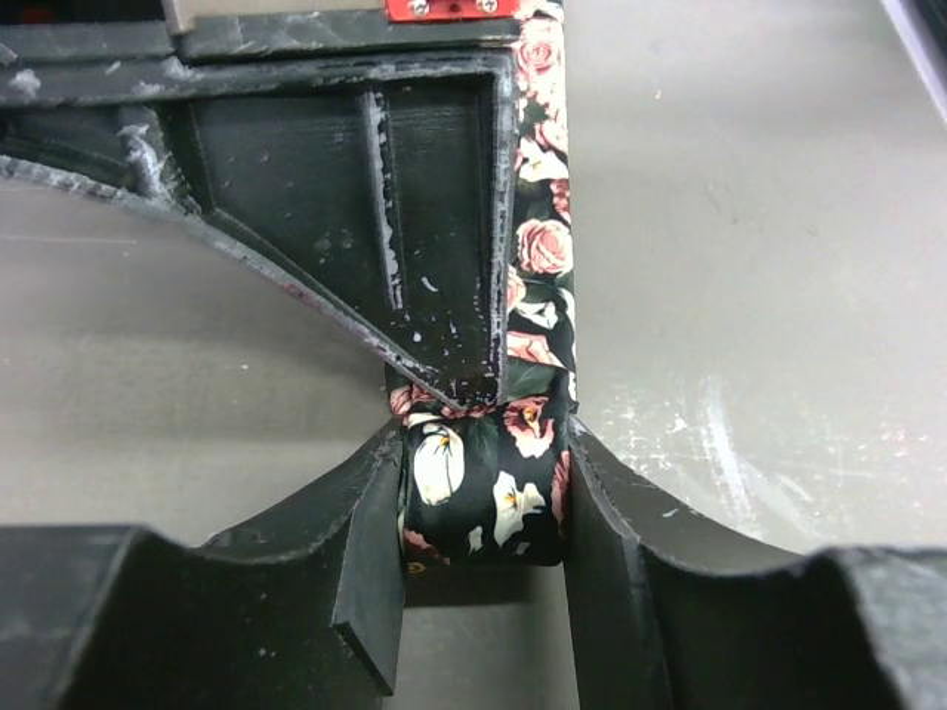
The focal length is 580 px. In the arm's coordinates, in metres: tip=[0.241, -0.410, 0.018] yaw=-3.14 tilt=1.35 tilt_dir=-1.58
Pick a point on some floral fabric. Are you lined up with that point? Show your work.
Floral fabric: at (484, 472)
Where the gripper would land if it went straight down: (484, 430)
Error right in the image ≈ -0.001 m
Error up in the image ≈ -0.017 m
Image right, in the arm's axes = (cos(yaw), sin(yaw)) = (cos(-3.14), sin(-3.14)) = (-1.000, -0.002)
Image up, in the arm's axes = (-sin(yaw), cos(yaw)) = (0.002, -1.000)
Move = error right × image right + error up × image up = -0.001 × (-1.000, -0.002) + (-0.017) × (0.002, -1.000) = (0.001, 0.017) m
New position = tip + move = (0.241, -0.410) + (0.001, 0.017) = (0.242, -0.393) m
Length of the move = √(0.001² + 0.017²) = 0.017 m
Lined up (within 0.02 m)? 0.017 < 0.02, so yes
